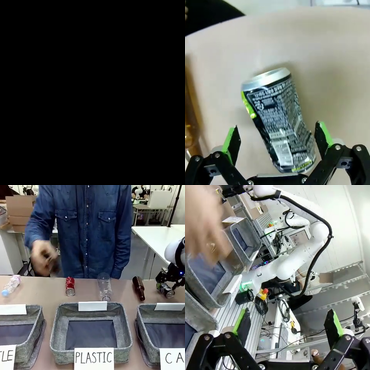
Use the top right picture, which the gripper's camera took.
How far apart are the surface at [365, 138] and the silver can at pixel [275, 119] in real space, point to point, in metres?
about 0.140 m
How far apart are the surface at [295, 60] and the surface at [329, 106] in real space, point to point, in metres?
about 0.068 m
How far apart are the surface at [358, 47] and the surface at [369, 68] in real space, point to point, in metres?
about 0.028 m
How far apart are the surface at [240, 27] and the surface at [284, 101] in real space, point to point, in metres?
about 0.100 m
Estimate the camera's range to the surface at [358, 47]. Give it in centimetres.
about 13.6 cm
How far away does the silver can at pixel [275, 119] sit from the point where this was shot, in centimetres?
about 12.4 cm
